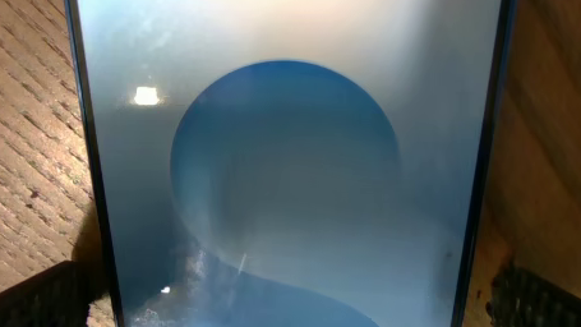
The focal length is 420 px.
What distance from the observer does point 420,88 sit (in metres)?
0.072

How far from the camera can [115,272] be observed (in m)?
0.088

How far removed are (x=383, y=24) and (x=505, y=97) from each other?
0.105 ft

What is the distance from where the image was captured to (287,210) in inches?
3.19

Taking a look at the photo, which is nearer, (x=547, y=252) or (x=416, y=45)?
(x=416, y=45)

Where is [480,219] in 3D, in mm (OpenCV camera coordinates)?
(42, 12, 91)

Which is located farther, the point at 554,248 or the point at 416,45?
the point at 554,248

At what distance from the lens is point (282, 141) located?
76 mm

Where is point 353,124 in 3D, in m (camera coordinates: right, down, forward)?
(0.011, -0.007, 0.074)

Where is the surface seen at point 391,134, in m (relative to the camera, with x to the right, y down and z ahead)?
(0.018, -0.005, 0.075)

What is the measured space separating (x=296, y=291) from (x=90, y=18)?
2.55 inches

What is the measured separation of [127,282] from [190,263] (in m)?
0.015

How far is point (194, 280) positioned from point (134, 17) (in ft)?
0.173

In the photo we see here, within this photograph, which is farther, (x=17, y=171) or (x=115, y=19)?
(x=17, y=171)

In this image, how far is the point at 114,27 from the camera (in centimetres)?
6.9

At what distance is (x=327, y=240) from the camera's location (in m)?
0.083

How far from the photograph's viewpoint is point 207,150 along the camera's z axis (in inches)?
3.02

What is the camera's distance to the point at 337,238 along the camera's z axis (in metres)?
0.083

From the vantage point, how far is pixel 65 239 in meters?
0.094

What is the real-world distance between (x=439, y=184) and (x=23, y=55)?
8.4cm

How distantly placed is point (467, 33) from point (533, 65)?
0.067 feet
